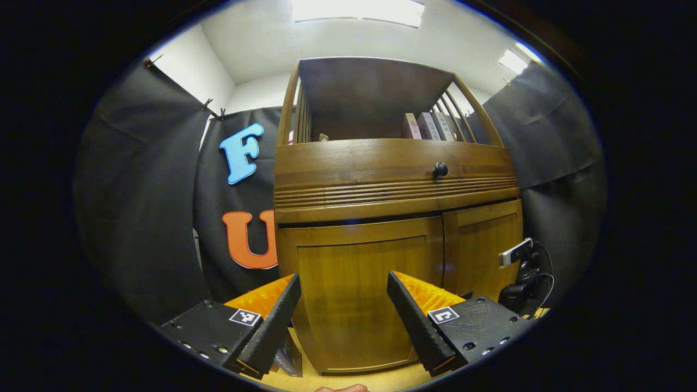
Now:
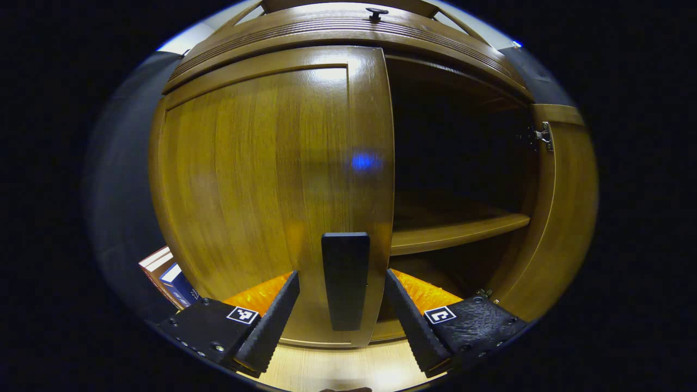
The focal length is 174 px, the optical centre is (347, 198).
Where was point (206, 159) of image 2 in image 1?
[355, 287]
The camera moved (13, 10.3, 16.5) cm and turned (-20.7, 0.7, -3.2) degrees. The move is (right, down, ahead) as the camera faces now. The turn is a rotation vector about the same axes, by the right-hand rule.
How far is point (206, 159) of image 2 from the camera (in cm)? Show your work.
Match in image 1: (355, 287)
Lens distortion: too large to triangulate
Depth by eye ≈ 11.4 cm
